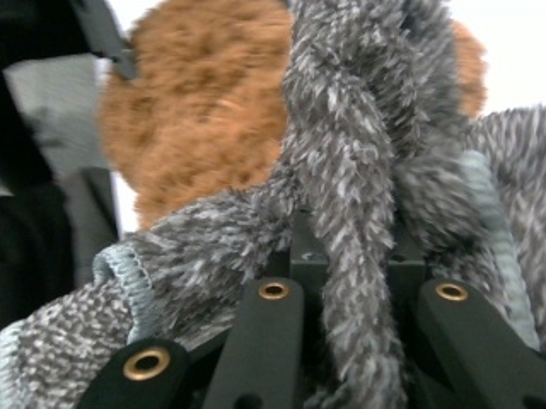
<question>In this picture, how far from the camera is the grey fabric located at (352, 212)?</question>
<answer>~7.7 centimeters</answer>
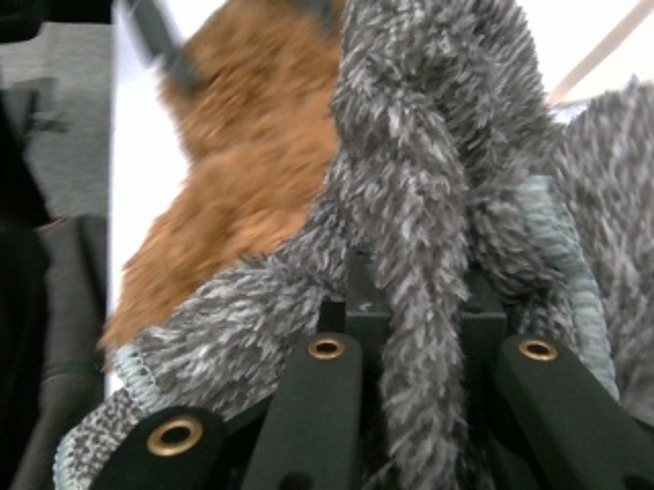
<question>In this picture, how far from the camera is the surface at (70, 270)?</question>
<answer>~36.4 centimeters</answer>
